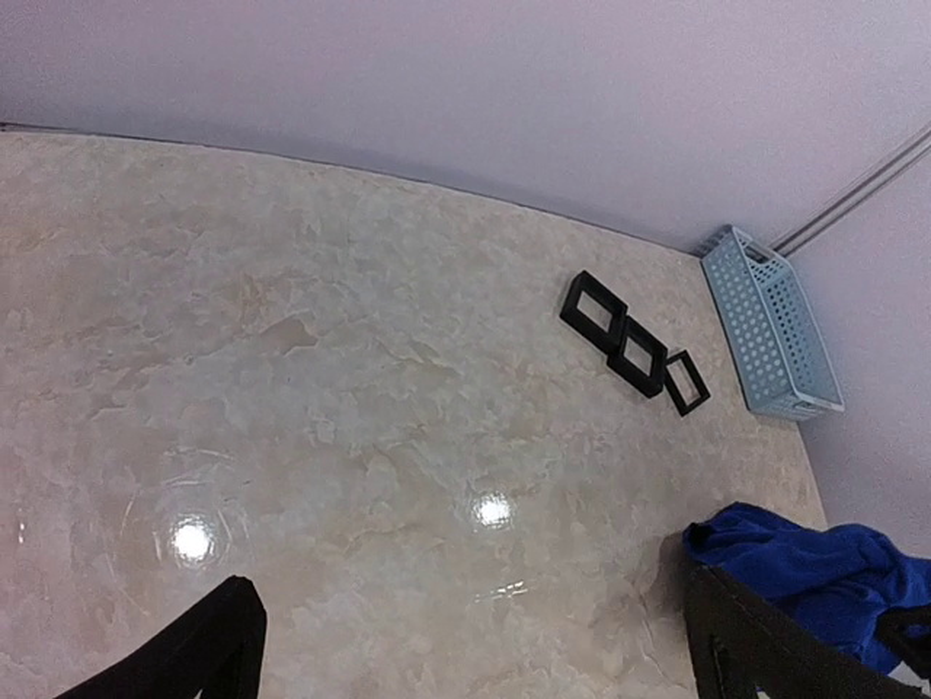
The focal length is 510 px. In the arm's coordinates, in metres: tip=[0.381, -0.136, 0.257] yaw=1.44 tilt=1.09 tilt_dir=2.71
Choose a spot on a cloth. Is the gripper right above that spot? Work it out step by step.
Cloth: at (835, 578)
Where the gripper would land: (272, 616)
Error right in the picture ≈ 0.308 m
Error up in the picture ≈ 0.001 m
Picture right, in the arm's axes = (cos(yaw), sin(yaw)) = (cos(1.44), sin(1.44)) = (0.130, 0.991)
Picture up, in the arm's axes = (-sin(yaw), cos(yaw)) = (-0.991, 0.130)
Move = error right × picture right + error up × picture up = 0.308 × (0.130, 0.991) + 0.001 × (-0.991, 0.130) = (0.039, 0.305) m
New position = tip + move = (0.381, -0.136) + (0.039, 0.305) = (0.420, 0.169) m
Distance to move = √(0.039² + 0.305²) = 0.307 m
Lined up (within 0.02 m)? 0.307 ≥ 0.02, so no
